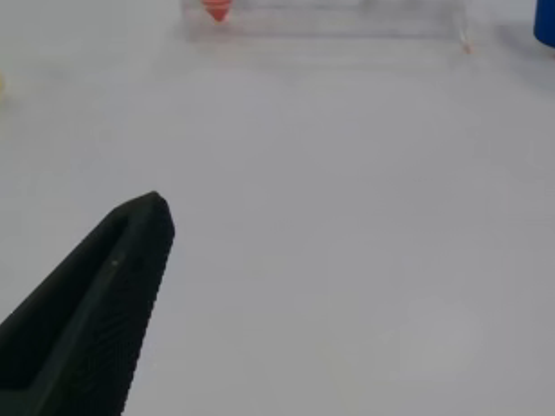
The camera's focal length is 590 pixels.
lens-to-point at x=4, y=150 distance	413 mm
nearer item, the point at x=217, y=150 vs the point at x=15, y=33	the point at x=217, y=150
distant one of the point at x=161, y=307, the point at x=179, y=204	the point at x=179, y=204
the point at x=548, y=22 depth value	456 mm
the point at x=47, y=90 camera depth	470 mm
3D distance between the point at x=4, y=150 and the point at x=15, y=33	187 mm
